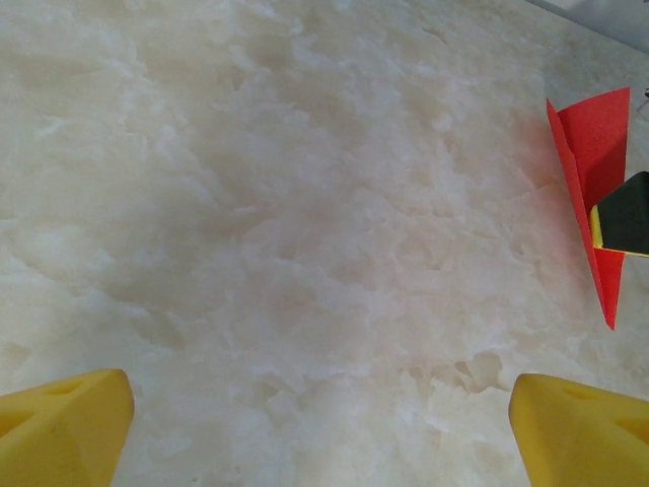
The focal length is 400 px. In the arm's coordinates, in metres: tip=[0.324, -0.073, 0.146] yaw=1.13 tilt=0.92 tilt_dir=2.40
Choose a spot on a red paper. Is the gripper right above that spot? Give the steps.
Red paper: at (591, 129)
Going straight down, the gripper lands at: (225, 406)
Gap right in the image ≈ 0.273 m
Gap up in the image ≈ 0.221 m
Image right, in the arm's axes = (cos(yaw), sin(yaw)) = (cos(1.13), sin(1.13)) = (0.427, 0.904)
Image up, in the arm's axes = (-sin(yaw), cos(yaw)) = (-0.904, 0.427)
Move = gap right × image right + gap up × image up = 0.273 × (0.427, 0.904) + 0.221 × (-0.904, 0.427) = (-0.083, 0.341) m
Target = tip + move = (0.324, -0.073) + (-0.083, 0.341) = (0.241, 0.268) m
Length of the move = √((-0.083)² + 0.341²) = 0.351 m
Lined up (within 0.02 m)? 0.351 ≥ 0.02, so no
